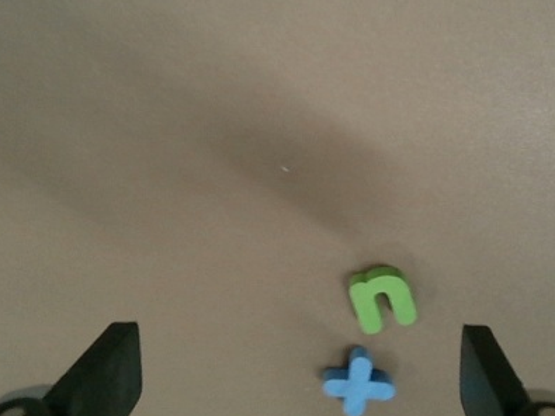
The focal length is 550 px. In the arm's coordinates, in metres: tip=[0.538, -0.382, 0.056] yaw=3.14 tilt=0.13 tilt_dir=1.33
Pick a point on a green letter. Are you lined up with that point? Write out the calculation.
Green letter: pixel (384, 280)
Spot straight below the gripper: (314, 269)
Error right in the image ≈ 0.028 m
Error up in the image ≈ -0.001 m
Image right, in the arm's axes = (cos(yaw), sin(yaw)) = (cos(3.14), sin(3.14)) = (-1.000, 0.002)
Image up, in the arm's axes = (-sin(yaw), cos(yaw)) = (-0.002, -1.000)
Move = error right × image right + error up × image up = 0.028 × (-1.000, 0.002) + (-0.001) × (-0.002, -1.000) = (-0.028, 0.001) m
Goal = tip + move = (0.538, -0.382) + (-0.028, 0.001) = (0.510, -0.381) m
Length of the move = √((-0.028)² + 0.001²) = 0.028 m
Lined up (within 0.02 m)? 0.028 ≥ 0.02, so no
